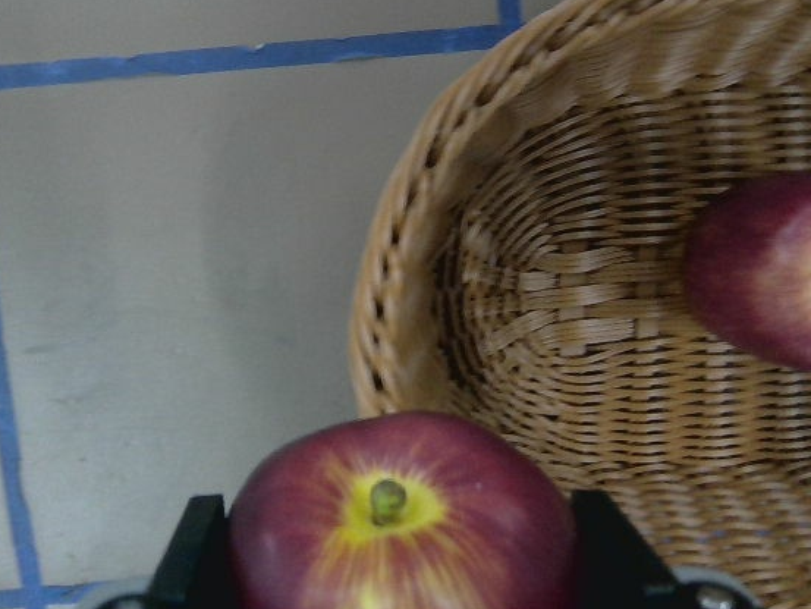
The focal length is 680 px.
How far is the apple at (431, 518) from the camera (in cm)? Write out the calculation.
Physical size ≈ 6.9 cm
Edges: (230, 518), (572, 518)
Size in the image = 572 - 230 = 342 px
Depth = focal length * physical size / size in the image = 680 * 6.9 / 342 = 13.7 cm
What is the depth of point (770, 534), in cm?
28.3
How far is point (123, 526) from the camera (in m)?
0.32
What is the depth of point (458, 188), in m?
0.27
